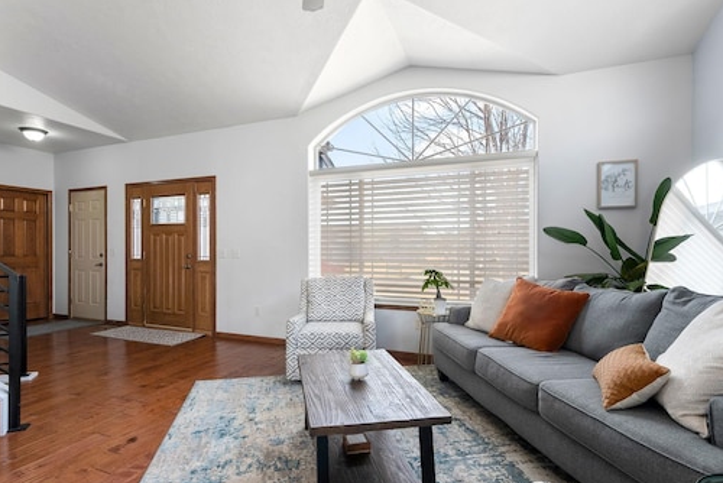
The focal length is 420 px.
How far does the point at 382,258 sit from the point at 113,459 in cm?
297

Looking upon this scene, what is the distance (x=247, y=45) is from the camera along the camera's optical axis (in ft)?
12.1

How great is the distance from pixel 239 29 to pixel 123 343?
3566 mm

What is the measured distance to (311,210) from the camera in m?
4.70

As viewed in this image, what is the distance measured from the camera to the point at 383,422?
1.60 m

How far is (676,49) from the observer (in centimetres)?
338

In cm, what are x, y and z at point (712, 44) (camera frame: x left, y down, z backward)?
(-247, -139, -313)

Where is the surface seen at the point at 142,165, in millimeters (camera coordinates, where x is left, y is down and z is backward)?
(2975, -1021, -5591)

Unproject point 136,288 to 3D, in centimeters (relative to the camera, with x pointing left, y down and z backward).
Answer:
(310, 65, -562)

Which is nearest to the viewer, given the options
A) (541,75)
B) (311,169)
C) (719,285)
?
(719,285)

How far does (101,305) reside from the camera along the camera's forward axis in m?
5.85

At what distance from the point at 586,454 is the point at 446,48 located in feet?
10.5

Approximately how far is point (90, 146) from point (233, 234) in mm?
2742

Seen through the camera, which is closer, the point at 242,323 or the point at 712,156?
the point at 712,156

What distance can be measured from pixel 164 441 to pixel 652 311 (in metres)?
2.78

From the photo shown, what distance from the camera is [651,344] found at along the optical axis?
2.10m

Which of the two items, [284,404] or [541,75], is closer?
[284,404]

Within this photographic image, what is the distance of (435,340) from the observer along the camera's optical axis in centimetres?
343

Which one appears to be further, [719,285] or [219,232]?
[219,232]

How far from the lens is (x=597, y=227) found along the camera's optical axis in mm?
3432

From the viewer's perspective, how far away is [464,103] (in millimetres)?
4249

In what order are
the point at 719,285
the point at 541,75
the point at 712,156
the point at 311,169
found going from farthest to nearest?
the point at 311,169, the point at 541,75, the point at 712,156, the point at 719,285

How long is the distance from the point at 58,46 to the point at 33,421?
332cm
